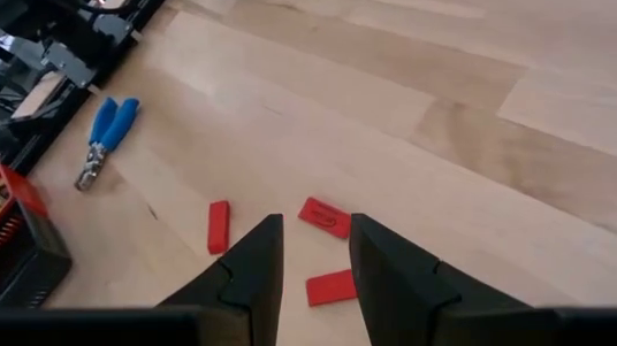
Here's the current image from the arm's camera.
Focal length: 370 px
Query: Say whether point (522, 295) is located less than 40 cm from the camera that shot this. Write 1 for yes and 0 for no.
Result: 1
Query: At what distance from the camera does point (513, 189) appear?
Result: 26.7 cm
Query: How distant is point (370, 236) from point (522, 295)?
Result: 20.1 cm
